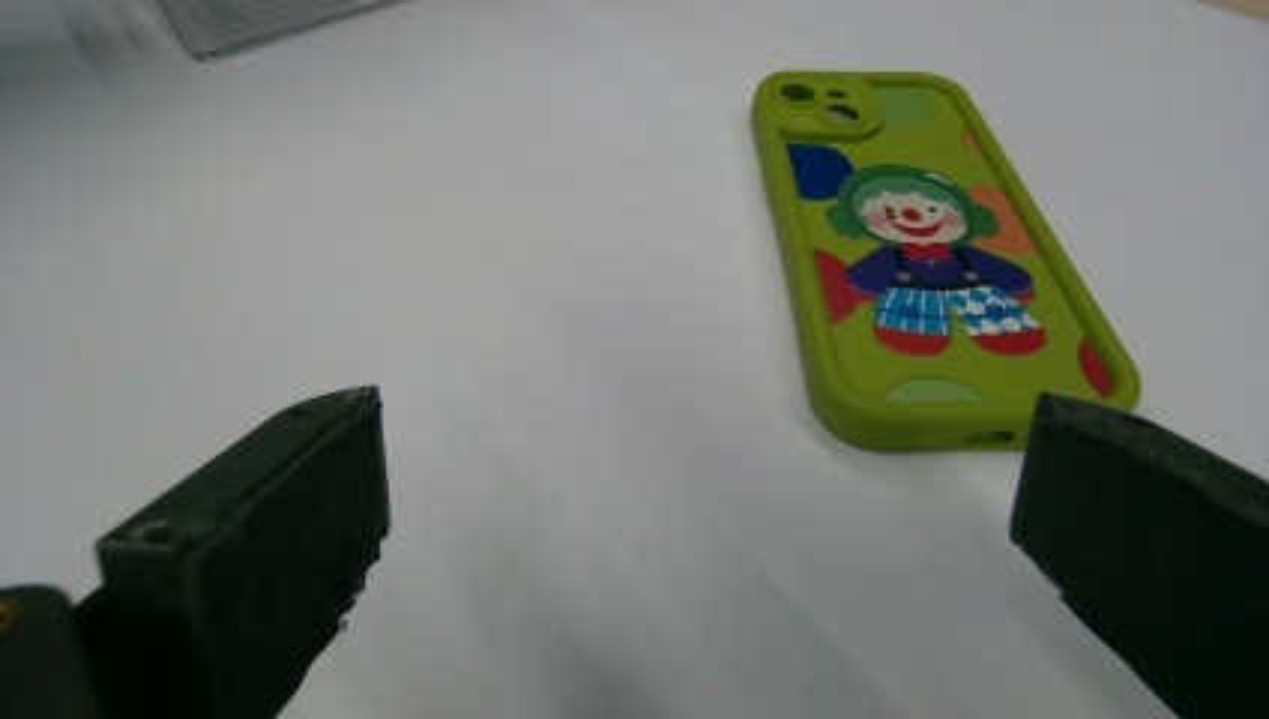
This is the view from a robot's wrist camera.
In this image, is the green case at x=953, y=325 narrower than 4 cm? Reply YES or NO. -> NO
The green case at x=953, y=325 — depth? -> Its depth is about 16.2 cm.
